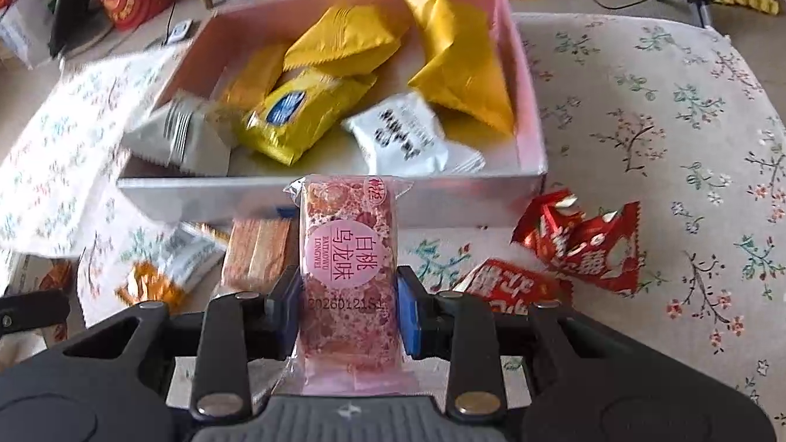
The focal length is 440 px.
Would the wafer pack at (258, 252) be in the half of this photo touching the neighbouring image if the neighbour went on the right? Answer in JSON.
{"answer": "no"}
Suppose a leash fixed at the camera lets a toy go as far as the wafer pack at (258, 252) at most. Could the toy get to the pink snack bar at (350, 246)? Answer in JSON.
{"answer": "yes"}
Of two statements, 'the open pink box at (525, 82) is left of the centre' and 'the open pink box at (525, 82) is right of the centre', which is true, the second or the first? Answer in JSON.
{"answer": "the second"}
